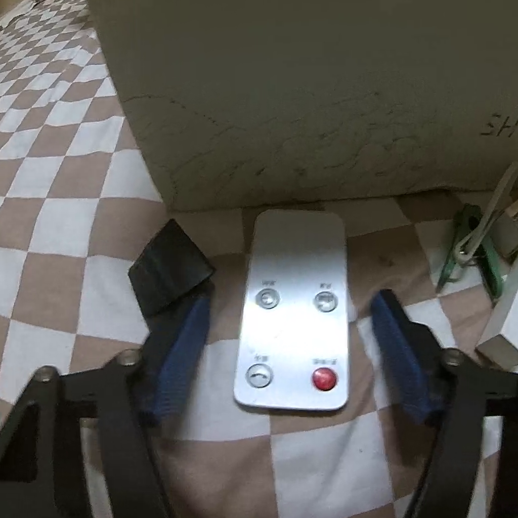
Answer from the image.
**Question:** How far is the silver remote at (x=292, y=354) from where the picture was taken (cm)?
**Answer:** ~9.8 cm

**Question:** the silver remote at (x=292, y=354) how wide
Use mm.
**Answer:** ~38 mm

